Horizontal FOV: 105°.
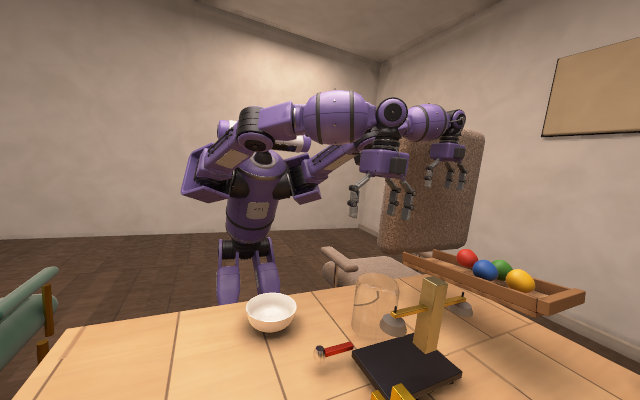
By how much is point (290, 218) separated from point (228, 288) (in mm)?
3320

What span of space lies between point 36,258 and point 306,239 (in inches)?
121.21

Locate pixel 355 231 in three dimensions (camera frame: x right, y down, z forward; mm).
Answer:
(693, 615, 4786)

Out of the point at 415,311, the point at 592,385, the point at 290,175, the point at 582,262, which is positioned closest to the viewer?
the point at 415,311

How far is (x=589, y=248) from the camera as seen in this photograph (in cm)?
211.0

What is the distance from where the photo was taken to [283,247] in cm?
352.7

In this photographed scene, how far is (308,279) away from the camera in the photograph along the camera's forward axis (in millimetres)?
2626

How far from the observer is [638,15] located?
189.8 cm

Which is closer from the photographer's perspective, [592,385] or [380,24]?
[592,385]

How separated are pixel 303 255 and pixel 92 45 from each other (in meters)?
3.647

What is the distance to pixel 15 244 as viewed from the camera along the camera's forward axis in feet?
9.218

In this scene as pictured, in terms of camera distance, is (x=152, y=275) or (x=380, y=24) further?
(x=380, y=24)

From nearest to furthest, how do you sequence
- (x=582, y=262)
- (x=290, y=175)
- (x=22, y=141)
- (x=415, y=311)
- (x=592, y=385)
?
1. (x=415, y=311)
2. (x=592, y=385)
3. (x=290, y=175)
4. (x=582, y=262)
5. (x=22, y=141)

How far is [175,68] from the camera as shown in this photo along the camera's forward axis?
3.340 m

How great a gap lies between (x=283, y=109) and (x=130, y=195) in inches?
148.07

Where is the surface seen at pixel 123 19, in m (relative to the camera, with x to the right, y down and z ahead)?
(-2.435, -2.236, 3.035)

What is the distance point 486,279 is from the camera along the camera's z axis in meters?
0.567

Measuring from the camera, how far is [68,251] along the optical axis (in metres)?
2.758

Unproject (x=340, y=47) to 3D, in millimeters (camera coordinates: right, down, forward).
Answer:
(354, -2634, 4232)

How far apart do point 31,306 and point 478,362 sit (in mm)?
1555

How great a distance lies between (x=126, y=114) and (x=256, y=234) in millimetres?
3298

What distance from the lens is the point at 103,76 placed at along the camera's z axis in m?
3.046

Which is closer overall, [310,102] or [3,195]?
[310,102]
